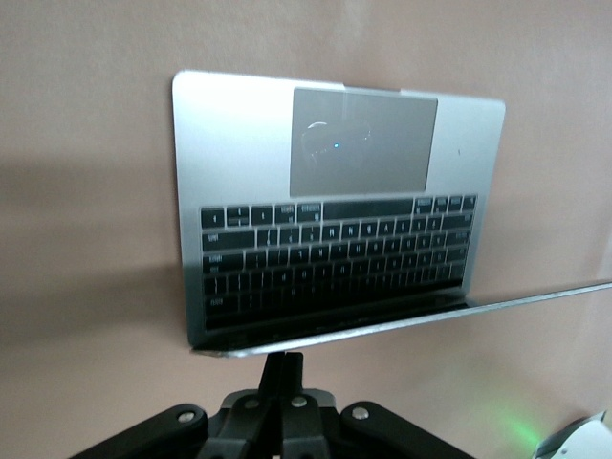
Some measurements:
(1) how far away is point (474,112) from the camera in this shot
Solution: About 351 millimeters
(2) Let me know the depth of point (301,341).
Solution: About 336 millimeters
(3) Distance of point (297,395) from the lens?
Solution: About 121 millimeters
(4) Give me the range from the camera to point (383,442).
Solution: About 96 millimeters
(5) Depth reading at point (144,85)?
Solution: About 243 millimeters
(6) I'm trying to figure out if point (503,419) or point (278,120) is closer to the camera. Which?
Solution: Point (278,120)
